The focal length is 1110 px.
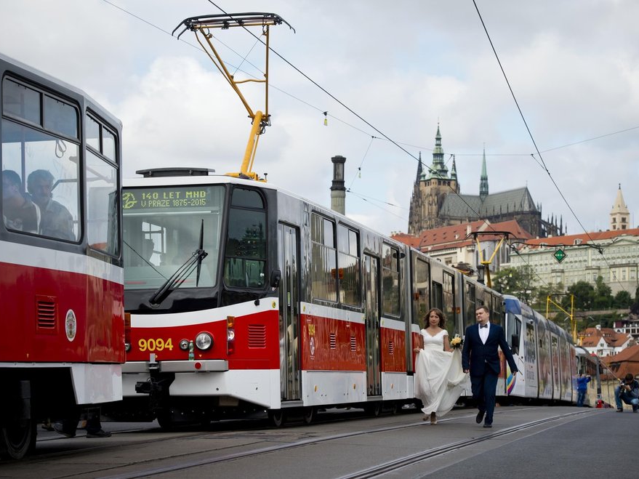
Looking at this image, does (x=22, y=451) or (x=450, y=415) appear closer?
(x=22, y=451)

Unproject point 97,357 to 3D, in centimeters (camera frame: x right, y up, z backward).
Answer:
(-203, -108, -1013)

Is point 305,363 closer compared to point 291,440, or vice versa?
point 291,440

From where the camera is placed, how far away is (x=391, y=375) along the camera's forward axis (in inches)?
792

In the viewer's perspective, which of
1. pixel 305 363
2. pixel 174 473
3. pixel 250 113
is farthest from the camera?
pixel 250 113

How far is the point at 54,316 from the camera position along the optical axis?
927cm

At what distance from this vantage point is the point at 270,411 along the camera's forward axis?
14.5m

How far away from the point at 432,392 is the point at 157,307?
14.6 feet

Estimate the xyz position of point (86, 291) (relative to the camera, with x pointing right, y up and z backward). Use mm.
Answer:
(-2095, -465, -9979)

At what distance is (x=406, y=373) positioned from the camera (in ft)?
69.7

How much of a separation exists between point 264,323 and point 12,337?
5.84 metres

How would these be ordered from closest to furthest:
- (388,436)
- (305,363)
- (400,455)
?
(400,455), (388,436), (305,363)

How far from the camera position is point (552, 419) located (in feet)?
61.3

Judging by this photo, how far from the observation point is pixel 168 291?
45.4ft

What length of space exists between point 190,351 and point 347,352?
13.9ft

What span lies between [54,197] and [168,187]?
486cm

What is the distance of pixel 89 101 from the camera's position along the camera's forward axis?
10300 millimetres

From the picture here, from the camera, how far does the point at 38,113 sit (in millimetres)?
9319

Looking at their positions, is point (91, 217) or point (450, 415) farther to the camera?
point (450, 415)

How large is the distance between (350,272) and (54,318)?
9.03m

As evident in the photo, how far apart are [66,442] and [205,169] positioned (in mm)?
4053

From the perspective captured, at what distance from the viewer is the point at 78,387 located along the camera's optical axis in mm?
9714

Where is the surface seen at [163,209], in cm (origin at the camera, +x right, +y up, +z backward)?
(-201, 38, -1424)
